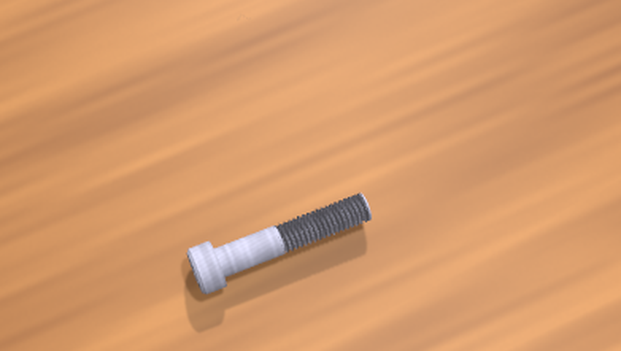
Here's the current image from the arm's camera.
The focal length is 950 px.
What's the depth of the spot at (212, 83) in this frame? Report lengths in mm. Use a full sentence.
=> From where the picture was taken, the spot at (212, 83) is about 164 millimetres away.
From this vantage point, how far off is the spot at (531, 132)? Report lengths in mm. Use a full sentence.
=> In this image, the depth of the spot at (531, 132) is roughly 164 millimetres.
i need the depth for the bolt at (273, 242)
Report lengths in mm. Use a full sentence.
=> The depth at the bolt at (273, 242) is 148 millimetres.
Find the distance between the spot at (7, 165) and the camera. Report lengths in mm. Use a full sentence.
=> Along the camera's viewing axis, the spot at (7, 165) is 156 millimetres out.
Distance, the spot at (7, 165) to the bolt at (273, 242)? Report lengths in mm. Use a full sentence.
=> The Euclidean distance from the spot at (7, 165) to the bolt at (273, 242) measures 47 millimetres.
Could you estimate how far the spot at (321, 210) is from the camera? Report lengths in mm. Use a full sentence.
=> The estimated depth of the spot at (321, 210) from the camera is 152 millimetres.
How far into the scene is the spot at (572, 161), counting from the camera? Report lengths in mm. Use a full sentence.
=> From the lens, the spot at (572, 161) is about 163 millimetres away.
